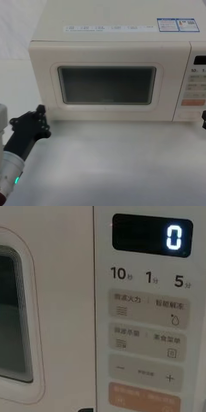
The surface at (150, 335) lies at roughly 0.240m from the camera.
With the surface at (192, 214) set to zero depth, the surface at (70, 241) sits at 0.041m.
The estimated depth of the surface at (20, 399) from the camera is 0.325m.
